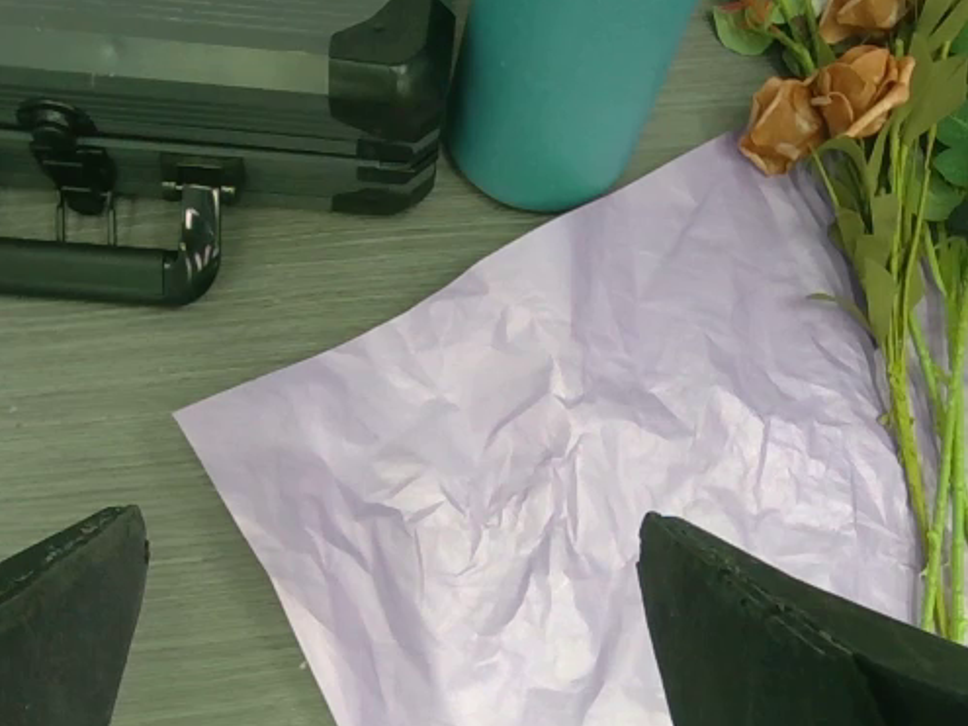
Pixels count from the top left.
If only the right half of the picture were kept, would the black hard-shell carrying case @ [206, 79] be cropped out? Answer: Yes
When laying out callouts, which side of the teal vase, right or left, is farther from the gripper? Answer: Right
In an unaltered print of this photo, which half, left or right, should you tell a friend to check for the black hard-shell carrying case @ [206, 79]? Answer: Left
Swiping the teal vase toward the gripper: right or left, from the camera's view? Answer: Left
